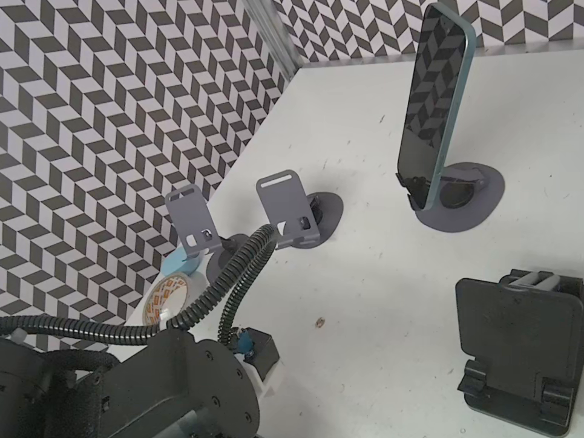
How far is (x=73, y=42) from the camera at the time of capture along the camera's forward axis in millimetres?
583

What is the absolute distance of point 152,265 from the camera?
2.348 ft

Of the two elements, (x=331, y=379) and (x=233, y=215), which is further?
(x=233, y=215)

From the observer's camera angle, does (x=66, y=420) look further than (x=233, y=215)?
No

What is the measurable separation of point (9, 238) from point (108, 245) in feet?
0.460

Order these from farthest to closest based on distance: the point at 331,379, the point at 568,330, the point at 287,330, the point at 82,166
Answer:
the point at 82,166
the point at 287,330
the point at 331,379
the point at 568,330

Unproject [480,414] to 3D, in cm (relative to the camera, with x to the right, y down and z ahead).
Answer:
(14.7, 14.5, 30.8)

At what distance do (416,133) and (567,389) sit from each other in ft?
0.751

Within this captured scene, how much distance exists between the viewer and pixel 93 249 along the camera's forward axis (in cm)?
63.9

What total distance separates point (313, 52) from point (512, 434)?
666mm

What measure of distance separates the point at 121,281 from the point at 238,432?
0.560 m

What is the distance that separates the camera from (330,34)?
0.727m

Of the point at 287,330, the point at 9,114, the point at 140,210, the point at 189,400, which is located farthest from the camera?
the point at 140,210

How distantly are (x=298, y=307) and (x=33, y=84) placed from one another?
0.450 m

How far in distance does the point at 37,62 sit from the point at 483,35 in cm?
58.0

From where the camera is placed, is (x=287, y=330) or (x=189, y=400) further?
(x=287, y=330)

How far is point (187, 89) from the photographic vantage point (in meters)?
0.712

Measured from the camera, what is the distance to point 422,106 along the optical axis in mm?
374

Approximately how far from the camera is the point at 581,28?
49.7 cm

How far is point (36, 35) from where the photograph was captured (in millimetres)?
551

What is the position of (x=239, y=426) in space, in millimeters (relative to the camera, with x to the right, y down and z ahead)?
(-26, 98, 190)

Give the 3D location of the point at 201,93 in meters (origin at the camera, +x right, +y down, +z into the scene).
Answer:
(-0.156, -0.197, 0.730)

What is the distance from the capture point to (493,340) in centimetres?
27.3
